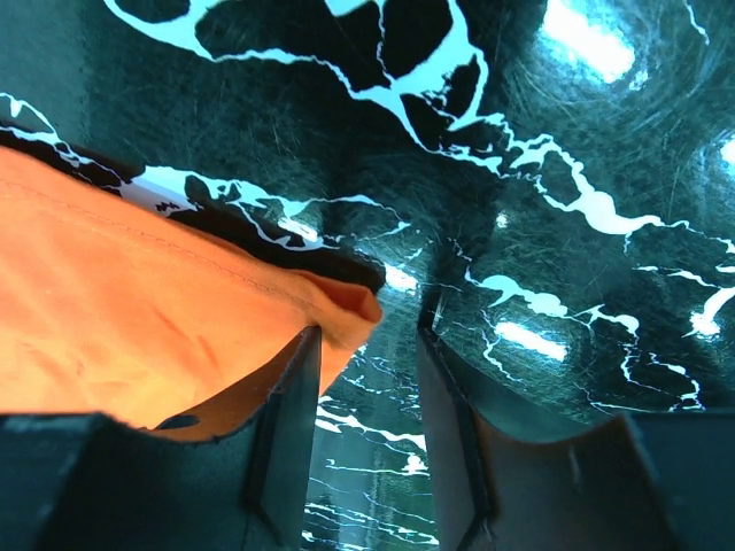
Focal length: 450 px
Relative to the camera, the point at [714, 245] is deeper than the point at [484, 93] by 2.1 centimeters.
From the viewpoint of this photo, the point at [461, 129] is 9.7 centimeters away.
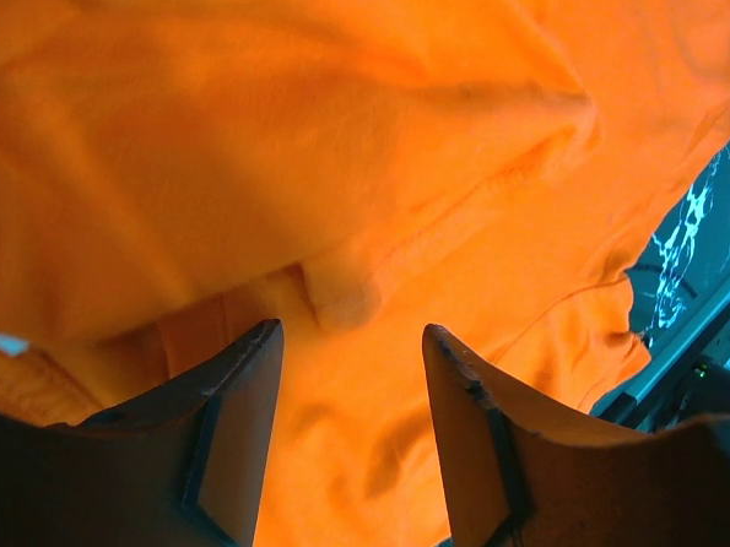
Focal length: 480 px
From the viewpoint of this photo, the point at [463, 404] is 10.0 centimeters away.
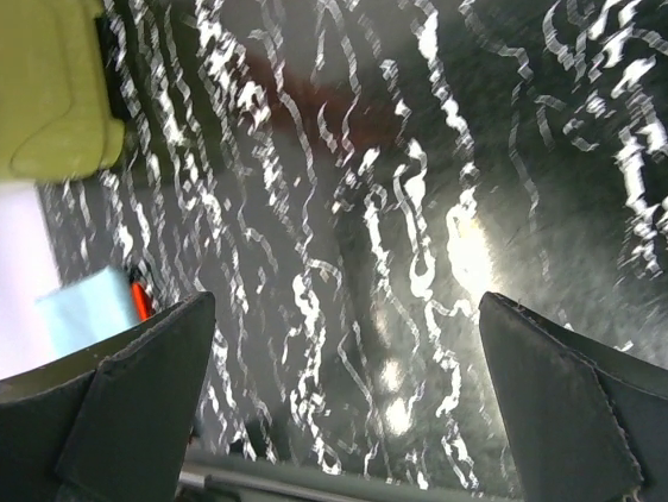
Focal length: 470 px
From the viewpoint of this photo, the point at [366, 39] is 36.2 centimeters away.
